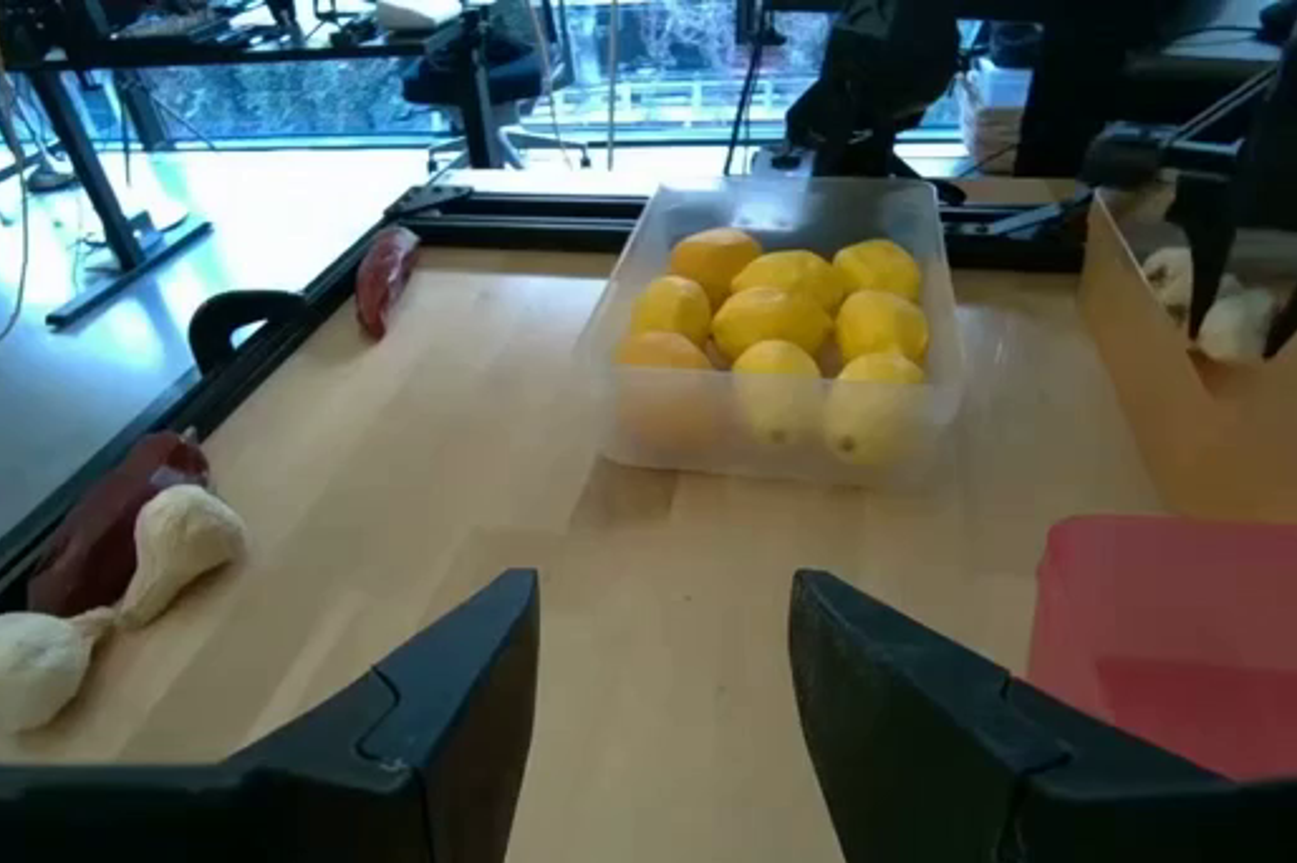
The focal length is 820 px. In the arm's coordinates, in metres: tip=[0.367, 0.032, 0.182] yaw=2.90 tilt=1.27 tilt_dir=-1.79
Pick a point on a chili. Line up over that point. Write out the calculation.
Chili: at (124, 493)
Going straight down, the gripper lands: below the image
Error right in the image ~ -0.261 m
Error up in the image ~ 0.241 m
Image right, in the arm's axes = (cos(yaw), sin(yaw)) = (cos(2.90), sin(2.90)) = (-0.971, 0.239)
Image up, in the arm's axes = (-sin(yaw), cos(yaw)) = (-0.239, -0.971)
Move = error right * image right + error up * image up = -0.261 * (-0.971, 0.239) + 0.241 * (-0.239, -0.971) = (0.196, -0.296) m
Goal = tip + move = (0.367, 0.032) + (0.196, -0.296) = (0.563, -0.264) m
Length of the move = sqrt(0.196**2 + (-0.296)**2) = 0.355 m
Already lined up (within 0.02 m)? 0.355 >= 0.02, so no
